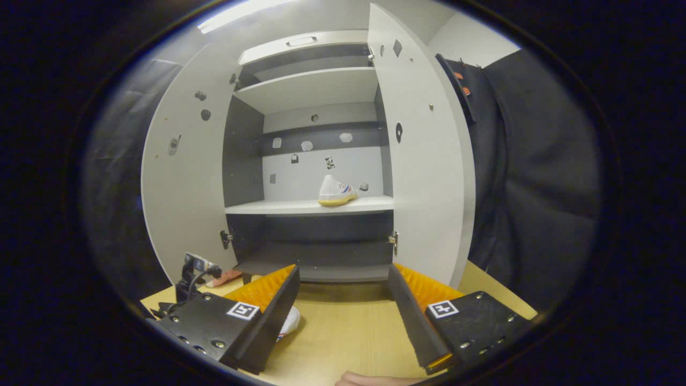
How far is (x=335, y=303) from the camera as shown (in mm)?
417

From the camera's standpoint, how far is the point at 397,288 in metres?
0.115

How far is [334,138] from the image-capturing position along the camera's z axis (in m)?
0.670

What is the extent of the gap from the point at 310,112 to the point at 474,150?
853 mm

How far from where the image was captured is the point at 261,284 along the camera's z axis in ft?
0.329

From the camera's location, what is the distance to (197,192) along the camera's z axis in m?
0.317

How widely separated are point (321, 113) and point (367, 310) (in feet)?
2.728

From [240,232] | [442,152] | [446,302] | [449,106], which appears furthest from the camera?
[240,232]

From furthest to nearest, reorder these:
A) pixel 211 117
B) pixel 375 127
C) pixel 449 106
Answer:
1. pixel 375 127
2. pixel 211 117
3. pixel 449 106

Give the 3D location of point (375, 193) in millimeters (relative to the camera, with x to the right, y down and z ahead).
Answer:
(125, -17, 680)

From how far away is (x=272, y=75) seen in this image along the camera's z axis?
0.534 meters

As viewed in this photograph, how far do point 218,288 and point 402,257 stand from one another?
631mm

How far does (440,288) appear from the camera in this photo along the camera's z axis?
9.0cm

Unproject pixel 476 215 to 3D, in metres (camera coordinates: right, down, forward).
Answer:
(0.728, 0.118, 0.744)

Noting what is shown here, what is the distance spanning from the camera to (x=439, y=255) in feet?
0.546

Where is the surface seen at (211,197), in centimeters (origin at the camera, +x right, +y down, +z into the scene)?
(-36.6, 0.0, 37.5)

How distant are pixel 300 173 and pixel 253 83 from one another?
1.717 feet

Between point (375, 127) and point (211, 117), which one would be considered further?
point (375, 127)

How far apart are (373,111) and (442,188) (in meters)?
0.626

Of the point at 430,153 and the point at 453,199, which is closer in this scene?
the point at 453,199

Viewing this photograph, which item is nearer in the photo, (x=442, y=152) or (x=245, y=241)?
(x=442, y=152)

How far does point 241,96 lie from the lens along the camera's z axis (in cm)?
45.5

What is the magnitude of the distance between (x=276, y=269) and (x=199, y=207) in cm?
28.8
